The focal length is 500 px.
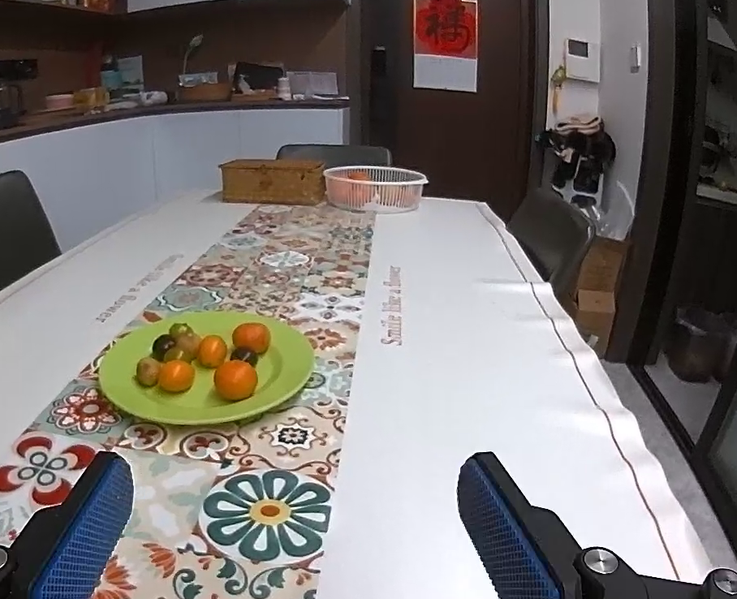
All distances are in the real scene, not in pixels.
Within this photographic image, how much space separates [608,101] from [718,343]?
4.000 ft

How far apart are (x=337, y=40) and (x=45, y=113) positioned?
1376 millimetres

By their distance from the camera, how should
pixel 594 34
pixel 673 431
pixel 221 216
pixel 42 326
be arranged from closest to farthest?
pixel 42 326, pixel 221 216, pixel 673 431, pixel 594 34

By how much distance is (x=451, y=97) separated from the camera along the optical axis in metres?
2.46

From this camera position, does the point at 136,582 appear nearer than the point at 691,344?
Yes

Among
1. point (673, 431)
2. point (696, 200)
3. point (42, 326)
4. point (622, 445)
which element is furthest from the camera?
point (696, 200)

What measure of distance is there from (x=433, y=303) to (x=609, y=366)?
1752 millimetres

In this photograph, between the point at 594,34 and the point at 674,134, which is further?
the point at 594,34

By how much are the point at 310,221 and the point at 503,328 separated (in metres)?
0.58

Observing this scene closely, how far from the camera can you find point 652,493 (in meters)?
0.36

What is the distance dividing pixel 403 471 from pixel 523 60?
2.54m

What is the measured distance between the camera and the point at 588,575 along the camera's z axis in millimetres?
73

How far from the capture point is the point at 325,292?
2.347 feet

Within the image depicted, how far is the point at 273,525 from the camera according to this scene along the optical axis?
0.32m

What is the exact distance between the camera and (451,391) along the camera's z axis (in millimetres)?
497

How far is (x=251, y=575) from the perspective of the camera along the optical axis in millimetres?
279

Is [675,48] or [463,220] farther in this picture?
[675,48]

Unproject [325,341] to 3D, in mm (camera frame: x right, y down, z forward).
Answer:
(-49, 49, 580)

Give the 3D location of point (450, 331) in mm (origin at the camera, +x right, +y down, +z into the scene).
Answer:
(104, 40, 625)

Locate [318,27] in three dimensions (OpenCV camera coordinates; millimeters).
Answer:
(-201, -1320, 2165)

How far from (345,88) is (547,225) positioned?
1.66 m

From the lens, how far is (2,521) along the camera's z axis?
0.27m

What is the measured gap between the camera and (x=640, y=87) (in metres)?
1.75
